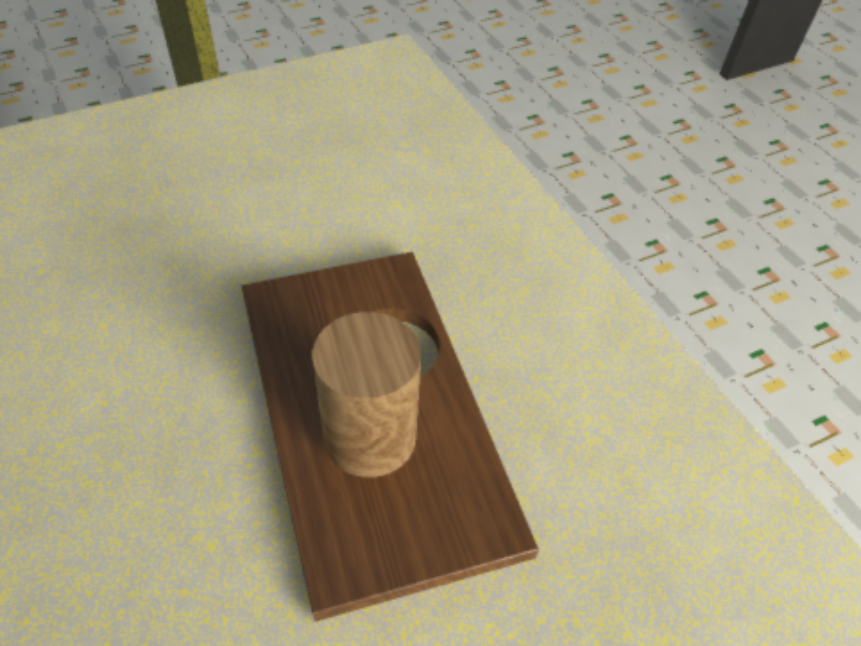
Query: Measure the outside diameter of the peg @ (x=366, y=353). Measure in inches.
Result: 1.6
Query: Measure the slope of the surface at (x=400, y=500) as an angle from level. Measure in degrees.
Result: 0
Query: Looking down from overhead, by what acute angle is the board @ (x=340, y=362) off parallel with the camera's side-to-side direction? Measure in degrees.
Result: 72
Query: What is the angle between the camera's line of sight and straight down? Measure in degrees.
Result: 40
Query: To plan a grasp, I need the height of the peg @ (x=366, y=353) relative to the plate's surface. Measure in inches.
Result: 2.4
